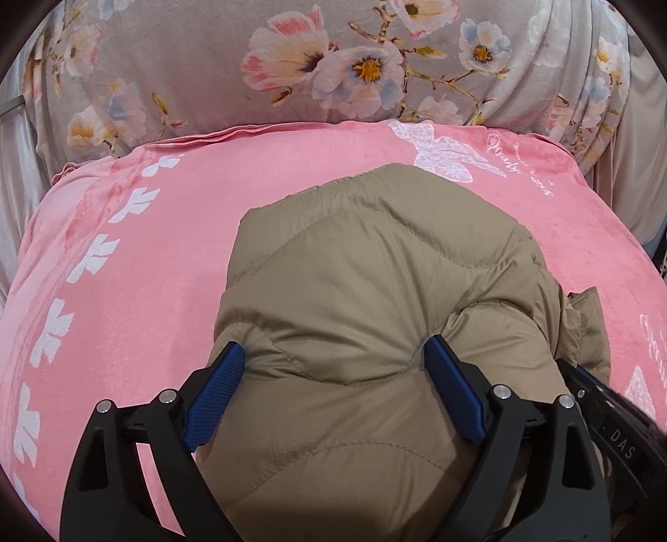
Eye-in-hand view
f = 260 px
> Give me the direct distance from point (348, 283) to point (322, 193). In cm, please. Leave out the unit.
6.0
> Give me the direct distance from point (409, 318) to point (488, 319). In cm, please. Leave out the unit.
4.3
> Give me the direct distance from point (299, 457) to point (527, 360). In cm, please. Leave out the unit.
10.9
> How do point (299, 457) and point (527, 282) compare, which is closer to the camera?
point (299, 457)
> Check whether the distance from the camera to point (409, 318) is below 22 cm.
yes
